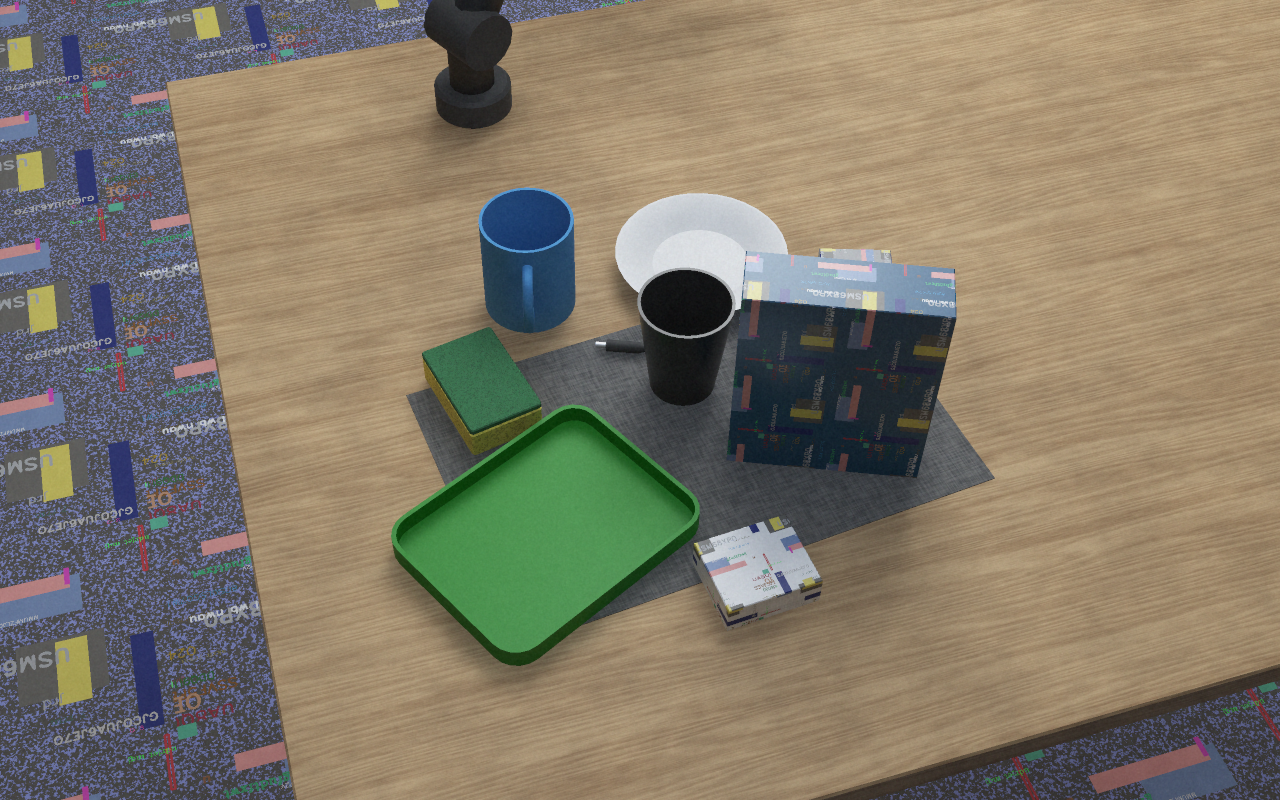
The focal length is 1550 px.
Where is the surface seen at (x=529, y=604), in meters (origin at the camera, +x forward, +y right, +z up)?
(1.273, -0.091, -0.168)

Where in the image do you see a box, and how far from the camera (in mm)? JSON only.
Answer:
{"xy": [756, 572], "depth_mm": 1265}

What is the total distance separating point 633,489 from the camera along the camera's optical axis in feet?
4.434

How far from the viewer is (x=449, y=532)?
131.9cm

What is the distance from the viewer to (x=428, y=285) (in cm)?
151.5

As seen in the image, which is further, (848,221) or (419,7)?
(419,7)

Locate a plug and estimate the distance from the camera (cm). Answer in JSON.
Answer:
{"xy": [621, 346], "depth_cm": 145.2}

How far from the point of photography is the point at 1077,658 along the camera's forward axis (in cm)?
125.3

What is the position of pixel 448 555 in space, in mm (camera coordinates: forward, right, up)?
(1303, -161, -131)

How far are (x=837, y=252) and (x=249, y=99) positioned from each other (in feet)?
2.325

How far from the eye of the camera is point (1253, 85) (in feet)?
5.707

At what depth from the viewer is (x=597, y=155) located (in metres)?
1.644

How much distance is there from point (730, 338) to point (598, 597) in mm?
330

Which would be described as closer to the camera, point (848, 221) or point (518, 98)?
point (848, 221)

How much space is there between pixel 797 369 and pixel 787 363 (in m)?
0.011

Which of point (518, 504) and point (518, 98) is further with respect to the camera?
point (518, 98)

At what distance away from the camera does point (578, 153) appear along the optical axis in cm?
164.5

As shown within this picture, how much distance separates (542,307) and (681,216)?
7.93 inches

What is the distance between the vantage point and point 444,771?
1179 mm
